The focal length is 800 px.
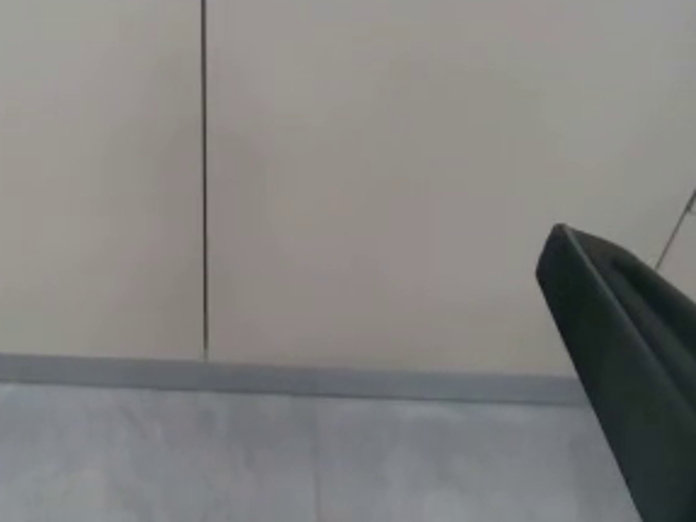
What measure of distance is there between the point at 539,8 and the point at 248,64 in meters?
0.215

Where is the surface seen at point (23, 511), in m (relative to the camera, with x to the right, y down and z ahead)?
(-0.349, 0.270, 0.791)

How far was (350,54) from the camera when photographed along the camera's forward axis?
619 millimetres

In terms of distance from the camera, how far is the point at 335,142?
0.670m

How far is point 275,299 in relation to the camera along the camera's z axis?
0.791m

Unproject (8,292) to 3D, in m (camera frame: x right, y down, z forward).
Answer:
(-0.340, 0.031, 0.743)

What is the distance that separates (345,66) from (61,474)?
0.541 metres

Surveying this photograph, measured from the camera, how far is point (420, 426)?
951mm

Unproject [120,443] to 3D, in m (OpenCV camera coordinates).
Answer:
(-0.264, 0.211, 0.875)

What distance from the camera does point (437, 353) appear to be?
866 mm

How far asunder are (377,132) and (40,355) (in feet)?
1.584

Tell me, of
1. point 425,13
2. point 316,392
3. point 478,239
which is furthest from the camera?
point 316,392

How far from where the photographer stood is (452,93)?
65.3 cm

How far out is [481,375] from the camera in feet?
2.950

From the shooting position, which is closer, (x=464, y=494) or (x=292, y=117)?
(x=292, y=117)

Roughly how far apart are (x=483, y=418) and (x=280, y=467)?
252 millimetres

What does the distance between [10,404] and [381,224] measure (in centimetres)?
50.2

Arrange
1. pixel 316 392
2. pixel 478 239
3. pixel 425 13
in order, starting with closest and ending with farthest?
1. pixel 425 13
2. pixel 478 239
3. pixel 316 392

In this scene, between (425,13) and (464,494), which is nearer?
(425,13)

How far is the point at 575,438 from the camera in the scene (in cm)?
96.5

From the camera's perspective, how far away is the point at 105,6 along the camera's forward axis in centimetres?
56.8

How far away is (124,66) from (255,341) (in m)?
0.339

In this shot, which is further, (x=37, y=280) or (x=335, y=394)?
(x=335, y=394)
